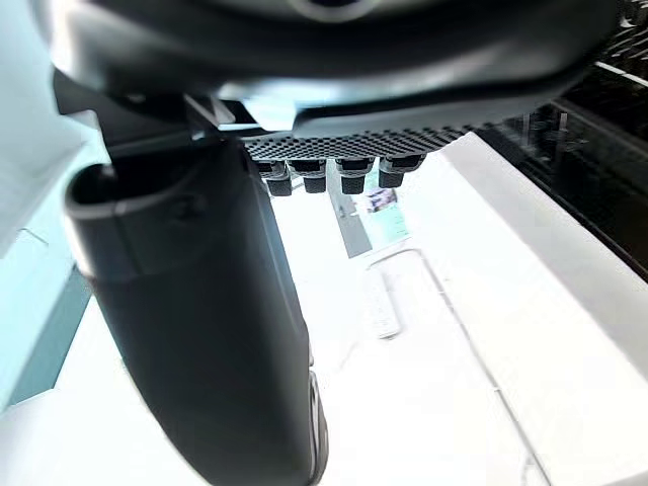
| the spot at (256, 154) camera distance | 9 cm. |
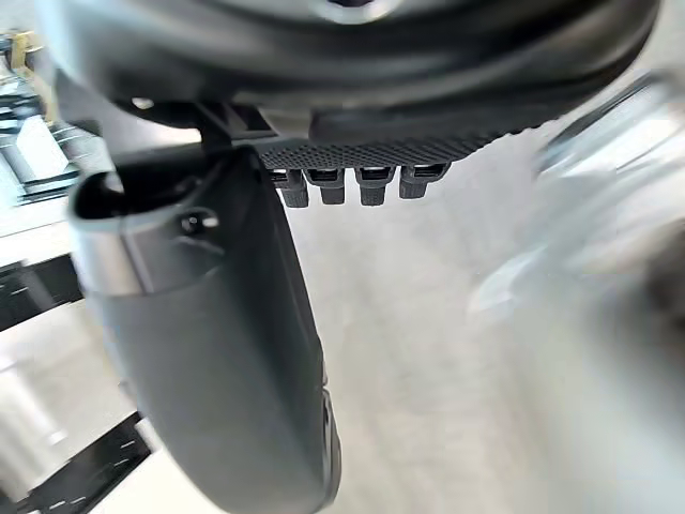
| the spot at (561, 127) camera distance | 26 cm. |
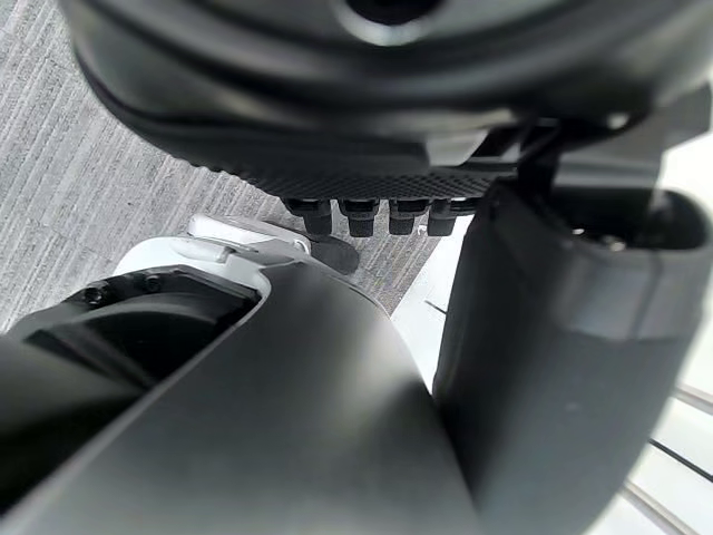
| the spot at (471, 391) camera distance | 7 cm. |
